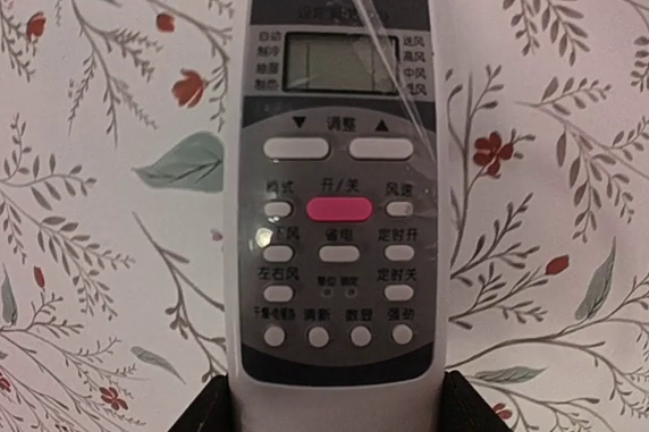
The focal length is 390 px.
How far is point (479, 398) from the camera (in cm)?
7.5
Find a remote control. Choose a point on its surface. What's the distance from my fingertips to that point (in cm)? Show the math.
Where the fingertips would meet: at (336, 395), depth ~ 9.3 cm
Remote control: at (336, 188), depth ~ 8.5 cm
Forward = object depth - fingertip depth = 8.5 - 9.3 = -0.8 cm
Right of the fingertips ~ 0.0 cm
Down from the fingertips ~ -5.4 cm
Distance = sqrt(forward**2 + right**2 + down**2) = sqrt((-0.8)**2 + 0.0**2 + (-5.4)**2) = 5.5 cm
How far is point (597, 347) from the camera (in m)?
0.12
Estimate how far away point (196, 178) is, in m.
0.12
